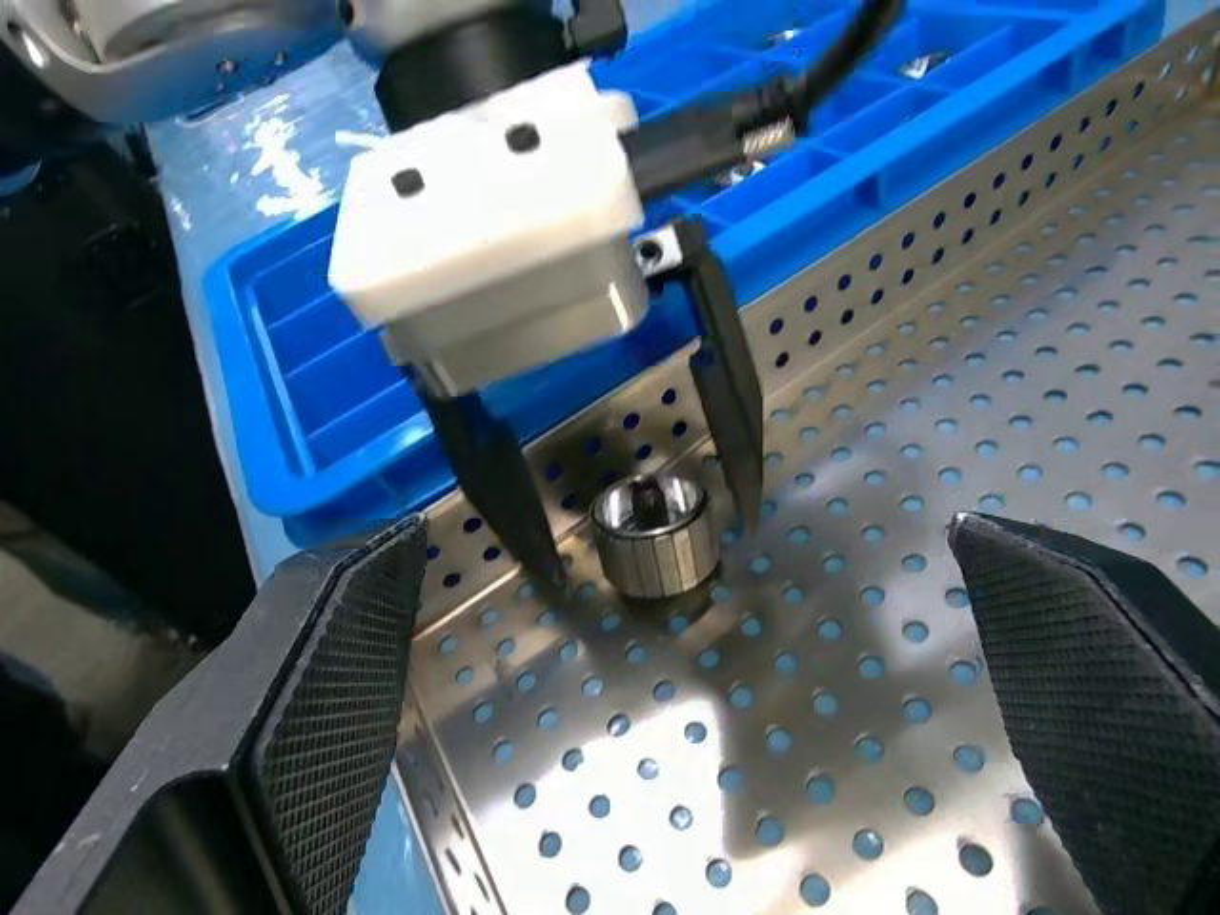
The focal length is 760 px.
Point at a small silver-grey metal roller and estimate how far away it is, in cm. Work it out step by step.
Position in the image: (658, 548)
Opposite edges: (642, 475), (668, 596)
Span in the image = √((668 − 642)² + (596 − 475)²) = 124 px
Actual span ≈ 3.5 cm
Distance from the camera = focal length × actual span ÷ span in the image = 760 × 3.5 ÷ 124 = 21.5 cm
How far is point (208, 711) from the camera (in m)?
0.061
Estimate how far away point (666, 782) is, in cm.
18.3
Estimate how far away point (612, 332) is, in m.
0.124
